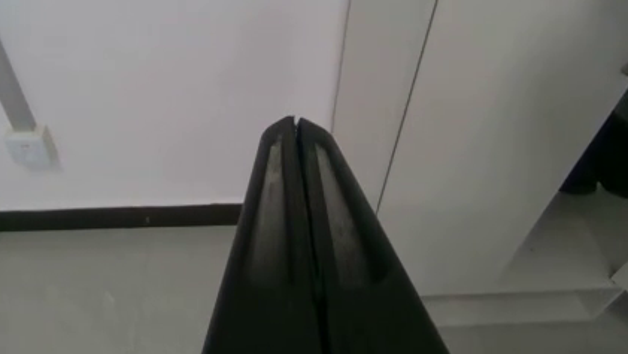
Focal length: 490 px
Comparing the spot at pixel (284,29) and the cabinet at (510,90), the more distant object is the spot at pixel (284,29).
Comparing how far the spot at pixel (302,11) and the spot at pixel (146,142) are from the camera, the farther is the spot at pixel (146,142).
Of the pair the spot at pixel (242,33) and the spot at pixel (551,296), the one farther out is the spot at pixel (551,296).
The 3D distance between the spot at pixel (146,142) and the cabinet at (510,90) comes to 59.7 cm.
distance from the spot at pixel (284,29) to the spot at pixel (302,11) is roughly 3.7 cm
The depth gap between the spot at pixel (52,15) and the farther spot at pixel (194,278) is 31.5 cm.
